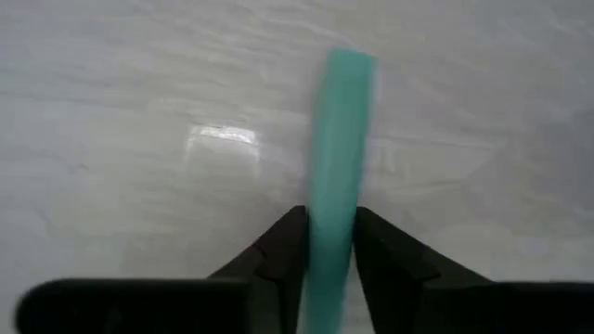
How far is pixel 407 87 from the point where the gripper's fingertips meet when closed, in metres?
0.06

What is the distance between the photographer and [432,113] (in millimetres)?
115

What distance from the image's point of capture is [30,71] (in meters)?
0.10

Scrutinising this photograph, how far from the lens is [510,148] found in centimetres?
11.7

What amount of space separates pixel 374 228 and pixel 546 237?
0.261 feet

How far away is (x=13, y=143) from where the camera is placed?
9.8 centimetres

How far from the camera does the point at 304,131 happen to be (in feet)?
0.36

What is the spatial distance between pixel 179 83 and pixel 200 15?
2.7 cm

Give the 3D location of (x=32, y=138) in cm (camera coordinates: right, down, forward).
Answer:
(-8.9, -1.0, 9.8)

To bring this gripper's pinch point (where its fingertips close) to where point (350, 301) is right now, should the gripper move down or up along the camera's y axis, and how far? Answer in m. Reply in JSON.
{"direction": "down", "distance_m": 0.027}

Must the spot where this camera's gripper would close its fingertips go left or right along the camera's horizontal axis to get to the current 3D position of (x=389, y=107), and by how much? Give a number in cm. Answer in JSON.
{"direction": "right", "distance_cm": 2.3}

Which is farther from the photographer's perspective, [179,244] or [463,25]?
[463,25]

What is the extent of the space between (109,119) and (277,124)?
0.188ft

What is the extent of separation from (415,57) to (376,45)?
0.053ft

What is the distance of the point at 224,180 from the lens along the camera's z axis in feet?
0.34

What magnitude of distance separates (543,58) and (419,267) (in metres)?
0.12

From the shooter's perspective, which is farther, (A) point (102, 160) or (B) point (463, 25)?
(B) point (463, 25)

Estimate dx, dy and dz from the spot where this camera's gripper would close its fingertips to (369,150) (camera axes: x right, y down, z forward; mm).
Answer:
(15, -25, 1)

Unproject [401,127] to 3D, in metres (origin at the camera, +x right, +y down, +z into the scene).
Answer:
(0.038, -0.015, 0.113)

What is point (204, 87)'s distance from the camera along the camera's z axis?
107mm

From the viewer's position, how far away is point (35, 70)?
0.10 meters

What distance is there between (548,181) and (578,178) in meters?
0.01

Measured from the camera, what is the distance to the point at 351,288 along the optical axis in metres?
0.10

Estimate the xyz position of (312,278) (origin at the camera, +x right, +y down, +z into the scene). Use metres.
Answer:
(0.004, 0.036, 0.099)
